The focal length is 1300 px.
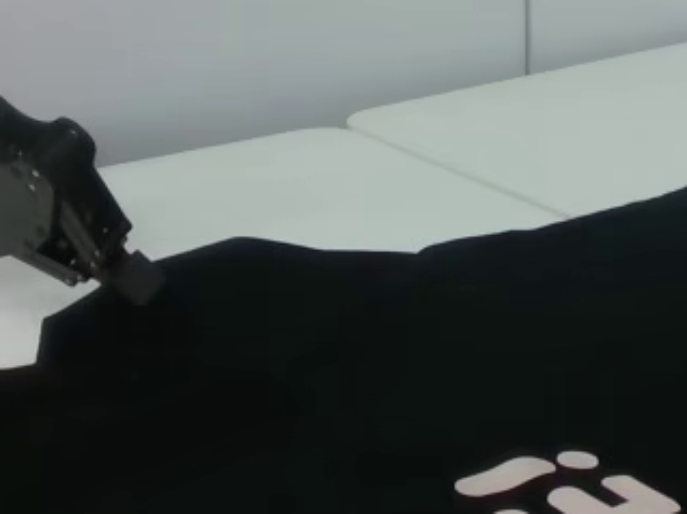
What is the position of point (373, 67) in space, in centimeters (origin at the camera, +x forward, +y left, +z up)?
(93.5, -2.2, 13.7)

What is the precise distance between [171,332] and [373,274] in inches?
4.04

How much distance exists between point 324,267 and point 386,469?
0.192 meters

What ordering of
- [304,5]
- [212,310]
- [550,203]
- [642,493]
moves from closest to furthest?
[642,493] → [212,310] → [550,203] → [304,5]

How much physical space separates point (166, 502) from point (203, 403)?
6.5 cm

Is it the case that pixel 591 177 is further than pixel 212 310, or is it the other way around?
pixel 591 177

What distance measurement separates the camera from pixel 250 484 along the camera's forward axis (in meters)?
0.430

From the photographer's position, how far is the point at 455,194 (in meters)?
0.719

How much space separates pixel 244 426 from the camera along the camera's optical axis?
18.34 inches

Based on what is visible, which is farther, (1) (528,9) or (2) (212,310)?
(1) (528,9)

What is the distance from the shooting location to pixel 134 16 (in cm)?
84.5

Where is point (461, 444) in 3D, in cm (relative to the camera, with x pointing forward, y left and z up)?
(44.7, -4.1, -6.4)

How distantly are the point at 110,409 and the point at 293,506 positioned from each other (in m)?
0.098

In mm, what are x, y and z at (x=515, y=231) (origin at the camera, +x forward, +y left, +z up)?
(649, -86, 13)

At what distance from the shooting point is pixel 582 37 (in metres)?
1.012

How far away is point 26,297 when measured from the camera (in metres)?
0.622

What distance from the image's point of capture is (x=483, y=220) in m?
0.677

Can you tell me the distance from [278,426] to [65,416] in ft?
0.254

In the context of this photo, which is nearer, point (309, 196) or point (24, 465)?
point (24, 465)

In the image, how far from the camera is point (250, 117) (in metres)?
0.904

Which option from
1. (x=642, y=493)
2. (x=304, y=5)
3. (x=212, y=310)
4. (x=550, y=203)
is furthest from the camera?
(x=304, y=5)

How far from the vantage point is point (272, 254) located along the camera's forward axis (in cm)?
62.8

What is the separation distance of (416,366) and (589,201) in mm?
227
